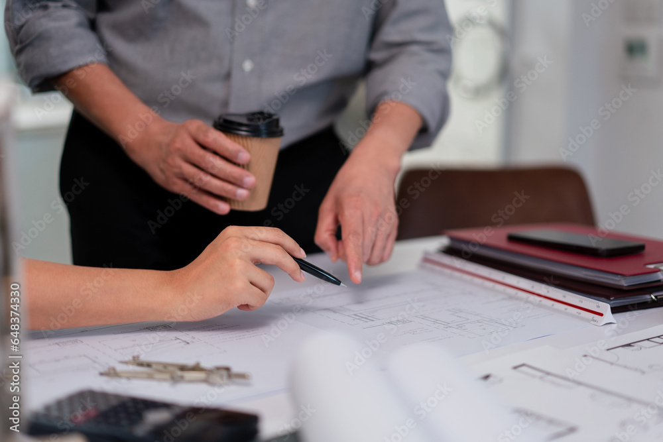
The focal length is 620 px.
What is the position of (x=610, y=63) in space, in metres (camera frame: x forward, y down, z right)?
(2.55, -0.65, 1.15)

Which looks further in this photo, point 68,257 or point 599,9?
point 599,9

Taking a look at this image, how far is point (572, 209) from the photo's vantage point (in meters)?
1.69

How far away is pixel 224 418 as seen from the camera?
50 cm

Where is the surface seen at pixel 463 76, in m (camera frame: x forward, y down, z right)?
(2.91, -0.68, 0.62)

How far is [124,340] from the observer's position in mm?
702

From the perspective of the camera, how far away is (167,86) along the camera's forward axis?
3.59 feet

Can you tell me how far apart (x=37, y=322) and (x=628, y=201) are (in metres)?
2.35

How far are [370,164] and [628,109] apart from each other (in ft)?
6.14

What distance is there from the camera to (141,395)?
54cm

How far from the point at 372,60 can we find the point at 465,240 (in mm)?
440

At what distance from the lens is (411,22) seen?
1.23 meters

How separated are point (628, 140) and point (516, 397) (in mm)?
2245

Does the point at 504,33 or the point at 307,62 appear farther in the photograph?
the point at 504,33

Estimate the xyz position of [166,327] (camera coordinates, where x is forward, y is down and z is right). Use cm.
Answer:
(76, 13, -20)

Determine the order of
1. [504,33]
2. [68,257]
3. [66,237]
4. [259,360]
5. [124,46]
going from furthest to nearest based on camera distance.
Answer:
1. [504,33]
2. [66,237]
3. [68,257]
4. [124,46]
5. [259,360]

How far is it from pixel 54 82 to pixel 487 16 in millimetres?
2218

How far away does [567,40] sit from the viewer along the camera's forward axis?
2.56 metres

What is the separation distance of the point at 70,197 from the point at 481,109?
7.22ft

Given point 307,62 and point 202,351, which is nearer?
point 202,351

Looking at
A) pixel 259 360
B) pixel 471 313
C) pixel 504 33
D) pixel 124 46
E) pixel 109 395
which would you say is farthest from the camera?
pixel 504 33

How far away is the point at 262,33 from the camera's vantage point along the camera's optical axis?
3.62 ft

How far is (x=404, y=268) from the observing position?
43.8 inches
